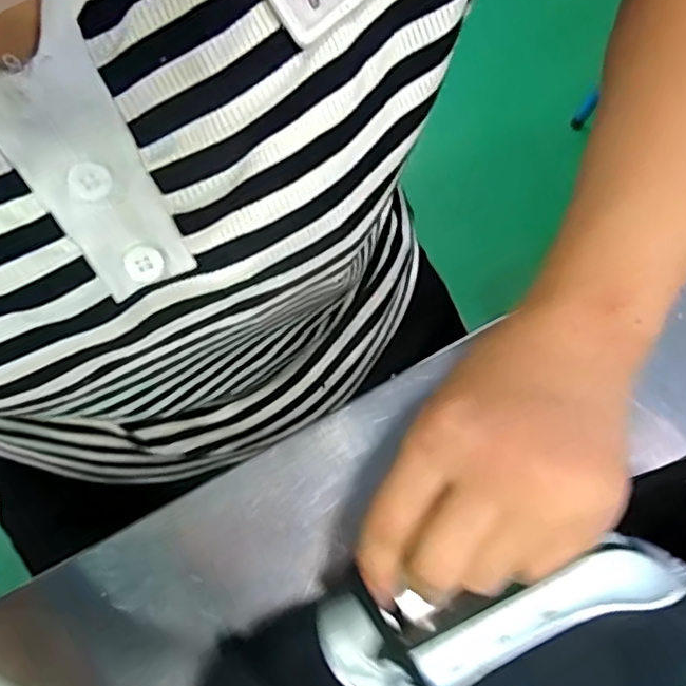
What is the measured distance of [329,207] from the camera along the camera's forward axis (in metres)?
0.21

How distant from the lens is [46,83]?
0.16 metres

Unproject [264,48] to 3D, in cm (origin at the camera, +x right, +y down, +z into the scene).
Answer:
(-2.1, -8.0, 18.2)

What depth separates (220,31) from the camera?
0.18m

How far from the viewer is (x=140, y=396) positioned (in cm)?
27.3

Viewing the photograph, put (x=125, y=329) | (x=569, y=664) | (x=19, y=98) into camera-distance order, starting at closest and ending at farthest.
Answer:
(x=19, y=98)
(x=125, y=329)
(x=569, y=664)

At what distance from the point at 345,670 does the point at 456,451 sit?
0.09 meters

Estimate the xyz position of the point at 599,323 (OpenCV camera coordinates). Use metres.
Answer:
(0.102, -0.007, 0.255)

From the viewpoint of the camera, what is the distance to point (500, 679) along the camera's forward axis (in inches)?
8.98

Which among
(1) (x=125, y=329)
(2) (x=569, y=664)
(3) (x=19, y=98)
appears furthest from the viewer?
(2) (x=569, y=664)

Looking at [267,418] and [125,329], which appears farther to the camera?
[267,418]

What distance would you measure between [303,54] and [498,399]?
0.13 meters

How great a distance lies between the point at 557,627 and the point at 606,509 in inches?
1.83

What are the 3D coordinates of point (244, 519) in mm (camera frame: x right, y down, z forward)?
(-62, 112, 400)

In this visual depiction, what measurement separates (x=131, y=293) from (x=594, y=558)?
7.04 inches

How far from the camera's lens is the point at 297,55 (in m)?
0.18

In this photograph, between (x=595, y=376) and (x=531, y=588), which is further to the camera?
(x=595, y=376)

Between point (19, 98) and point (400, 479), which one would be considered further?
point (400, 479)

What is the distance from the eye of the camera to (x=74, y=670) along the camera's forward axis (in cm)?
33.1

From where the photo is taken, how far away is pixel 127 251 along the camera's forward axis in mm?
197

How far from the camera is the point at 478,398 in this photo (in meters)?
0.23

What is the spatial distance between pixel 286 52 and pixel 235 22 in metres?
0.01

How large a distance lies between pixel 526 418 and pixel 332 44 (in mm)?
137
